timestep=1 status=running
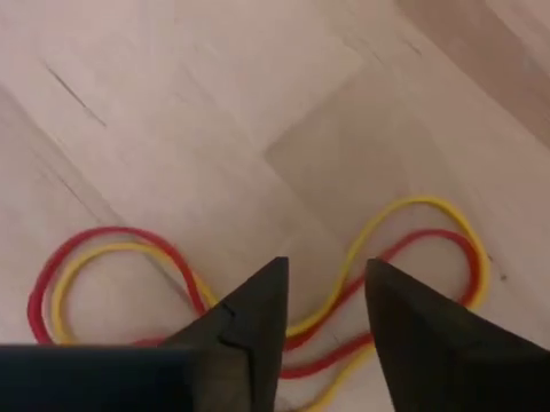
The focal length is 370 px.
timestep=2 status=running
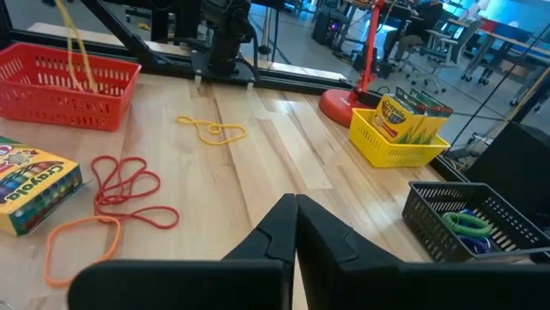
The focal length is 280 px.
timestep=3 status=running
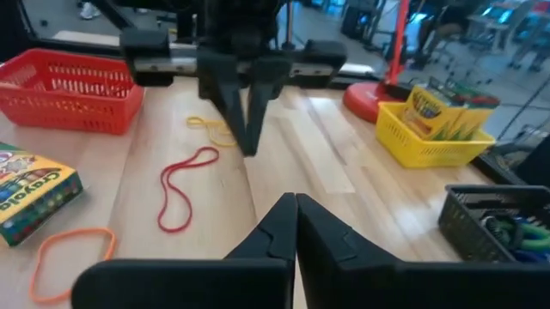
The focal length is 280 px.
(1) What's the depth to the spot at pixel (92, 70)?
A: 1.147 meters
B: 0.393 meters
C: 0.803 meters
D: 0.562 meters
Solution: B
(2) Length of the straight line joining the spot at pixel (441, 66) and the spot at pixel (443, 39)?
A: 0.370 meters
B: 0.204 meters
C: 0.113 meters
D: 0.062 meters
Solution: A
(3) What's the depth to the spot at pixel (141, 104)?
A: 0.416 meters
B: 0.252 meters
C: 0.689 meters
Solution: A
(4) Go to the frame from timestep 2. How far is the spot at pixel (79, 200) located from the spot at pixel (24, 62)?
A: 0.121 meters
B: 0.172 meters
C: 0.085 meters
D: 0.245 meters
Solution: D
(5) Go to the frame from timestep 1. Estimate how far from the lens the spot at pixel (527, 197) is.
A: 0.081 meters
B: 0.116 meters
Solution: B
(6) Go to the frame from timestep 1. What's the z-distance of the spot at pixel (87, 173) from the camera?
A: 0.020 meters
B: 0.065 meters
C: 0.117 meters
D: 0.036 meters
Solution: C
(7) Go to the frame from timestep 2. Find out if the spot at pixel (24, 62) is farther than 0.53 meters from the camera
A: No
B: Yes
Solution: A
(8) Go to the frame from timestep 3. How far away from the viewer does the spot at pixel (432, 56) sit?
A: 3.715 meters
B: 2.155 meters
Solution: A
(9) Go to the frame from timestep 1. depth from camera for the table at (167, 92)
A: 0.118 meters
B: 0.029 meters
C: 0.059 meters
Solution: A
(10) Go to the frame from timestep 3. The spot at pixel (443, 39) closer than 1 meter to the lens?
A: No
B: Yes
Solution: A
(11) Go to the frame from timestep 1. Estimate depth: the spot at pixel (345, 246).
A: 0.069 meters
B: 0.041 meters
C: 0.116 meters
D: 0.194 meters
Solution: C
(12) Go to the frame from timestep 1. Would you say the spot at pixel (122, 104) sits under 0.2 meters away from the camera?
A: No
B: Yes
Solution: B
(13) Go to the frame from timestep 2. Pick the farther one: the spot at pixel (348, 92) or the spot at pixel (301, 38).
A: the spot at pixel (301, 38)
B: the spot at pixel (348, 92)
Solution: A
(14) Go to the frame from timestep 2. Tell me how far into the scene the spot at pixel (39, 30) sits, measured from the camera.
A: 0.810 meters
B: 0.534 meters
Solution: B
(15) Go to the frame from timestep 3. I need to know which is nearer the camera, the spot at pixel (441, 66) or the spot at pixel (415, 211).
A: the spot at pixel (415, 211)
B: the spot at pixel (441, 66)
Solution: A
